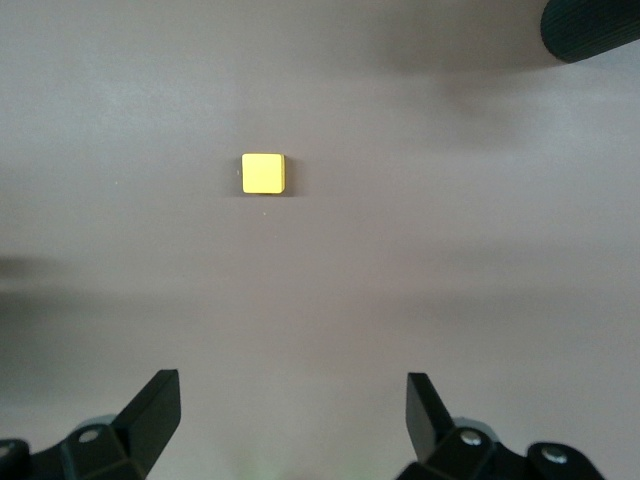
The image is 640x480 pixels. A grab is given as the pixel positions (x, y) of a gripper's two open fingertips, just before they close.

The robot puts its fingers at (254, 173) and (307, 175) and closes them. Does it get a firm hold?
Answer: No

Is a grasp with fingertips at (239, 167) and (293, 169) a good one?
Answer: Yes

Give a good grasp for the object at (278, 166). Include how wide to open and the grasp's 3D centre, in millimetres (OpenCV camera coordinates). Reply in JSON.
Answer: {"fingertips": [[240, 173], [293, 173]], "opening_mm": 72, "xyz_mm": [-76, -93, 525]}

